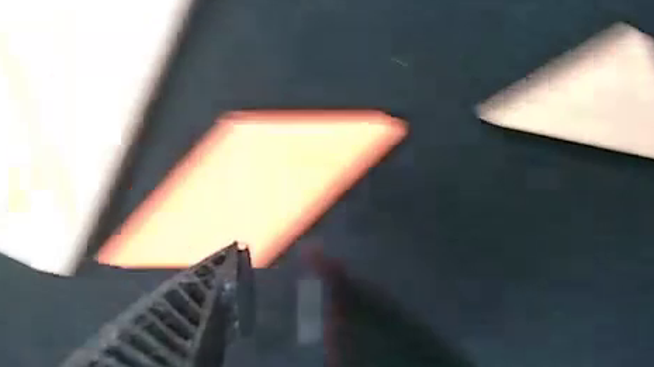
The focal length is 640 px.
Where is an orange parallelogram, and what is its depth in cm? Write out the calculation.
Location: (251, 182)
Endpoints: (201, 139), (296, 238)
Apparent size = √((296 − 201)² + (238 − 139)²) = 137 px
Actual size ≈ 3.4 cm
Distance = focal length × actual size ÷ apparent size = 640 × 3.4 ÷ 137 = 15.9 cm
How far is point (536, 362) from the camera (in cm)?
17.4
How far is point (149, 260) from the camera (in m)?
0.159
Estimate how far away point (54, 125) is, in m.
0.146
